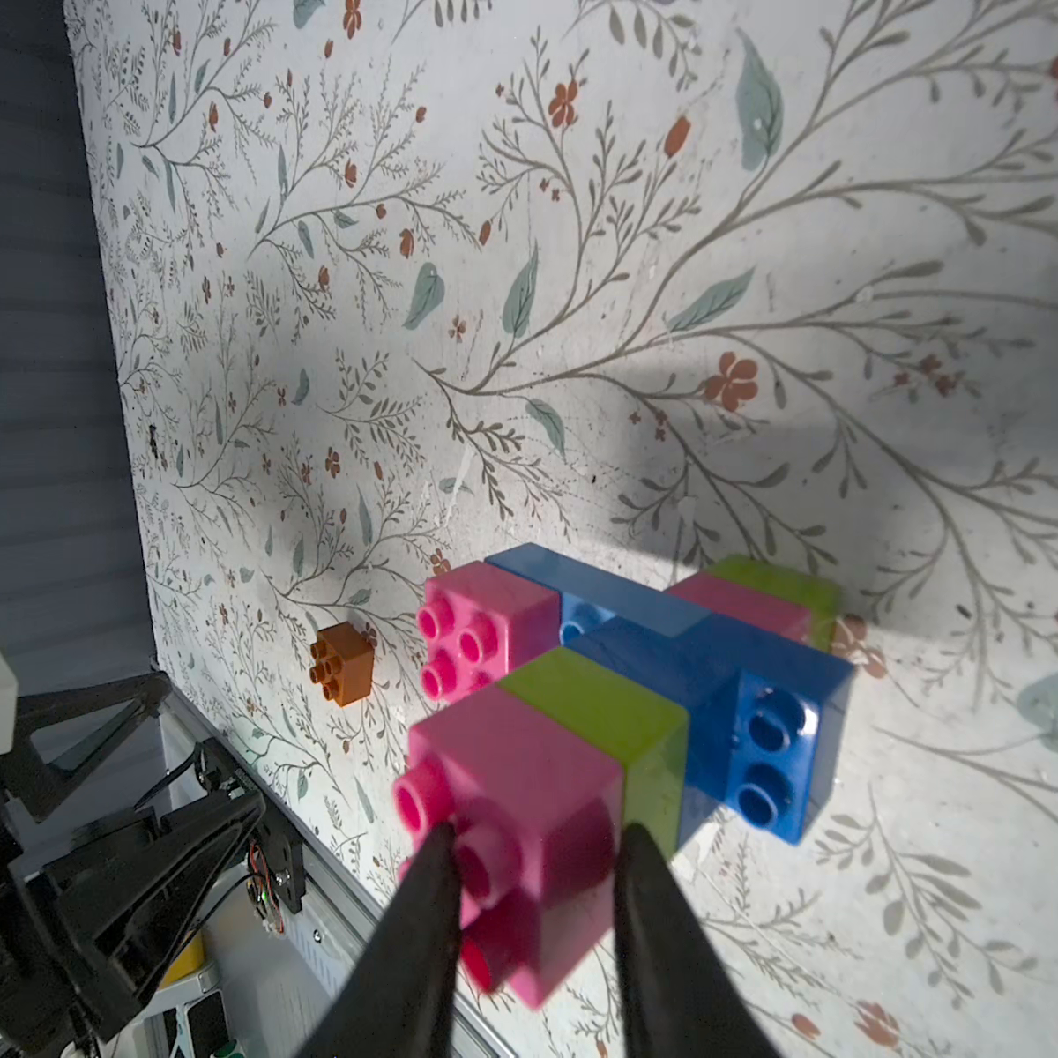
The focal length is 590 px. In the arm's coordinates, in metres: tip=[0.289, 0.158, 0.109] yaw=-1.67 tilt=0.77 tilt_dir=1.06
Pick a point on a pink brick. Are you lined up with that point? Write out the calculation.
Pink brick: pixel (523, 780)
Spot straight below the gripper: (550, 855)
Gap right in the picture: about 0.000 m
Gap up in the picture: about 0.015 m
Picture right, in the arm's axes = (cos(yaw), sin(yaw)) = (cos(-1.67), sin(-1.67)) = (-0.099, -0.995)
Picture up, in the arm's axes = (-sin(yaw), cos(yaw)) = (0.995, -0.099)
Move = gap right * picture right + gap up * picture up = 0.000 * (-0.099, -0.995) + 0.015 * (0.995, -0.099) = (0.015, -0.001) m
Target = tip + move = (0.289, 0.158) + (0.015, -0.001) = (0.304, 0.157) m
Length of the move = sqrt(0.015^2 + (-0.001)^2) = 0.015 m
Lined up (within 0.02 m)? 0.015 < 0.02, so yes
